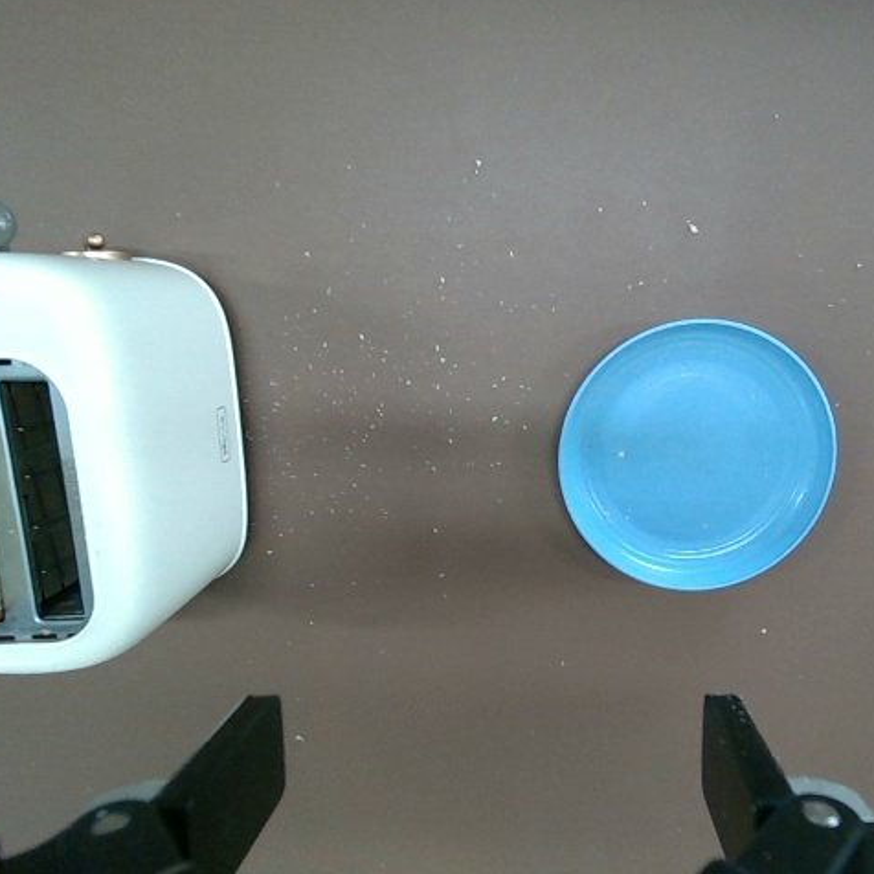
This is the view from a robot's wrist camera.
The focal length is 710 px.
Input: If the toaster were pushed to the right in the image, would it end up nearer the photo's centre?
Output: yes
Input: In a left-right flipped copy of this image, is the toaster to the left or right of the gripper?
Output: right
